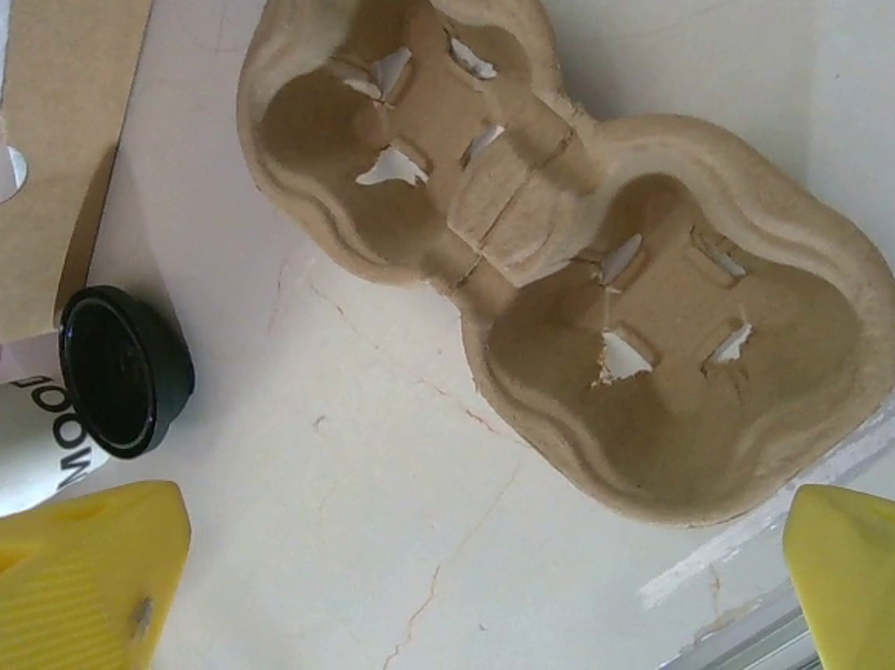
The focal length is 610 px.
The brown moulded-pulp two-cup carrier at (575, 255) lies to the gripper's right.
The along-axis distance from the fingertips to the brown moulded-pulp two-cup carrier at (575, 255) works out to 10.4cm.
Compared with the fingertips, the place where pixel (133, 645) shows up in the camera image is lower.
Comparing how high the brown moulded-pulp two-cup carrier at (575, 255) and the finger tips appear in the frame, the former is higher.
